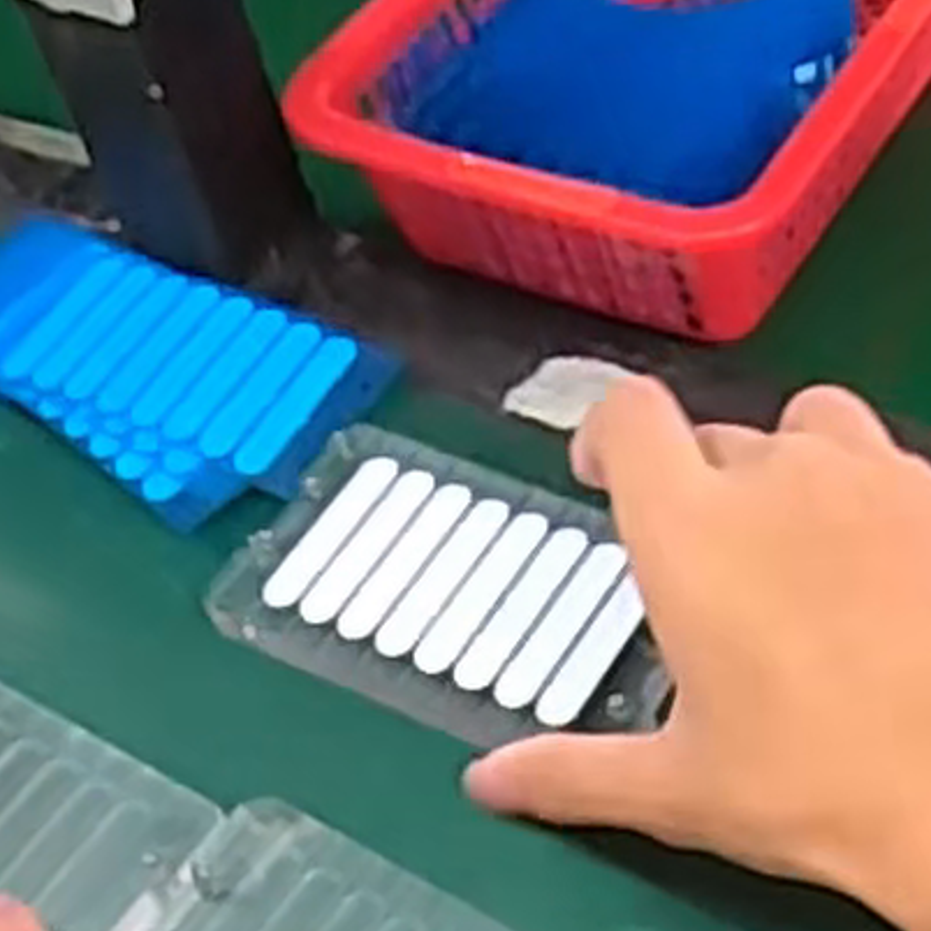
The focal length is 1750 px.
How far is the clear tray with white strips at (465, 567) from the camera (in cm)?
43.8
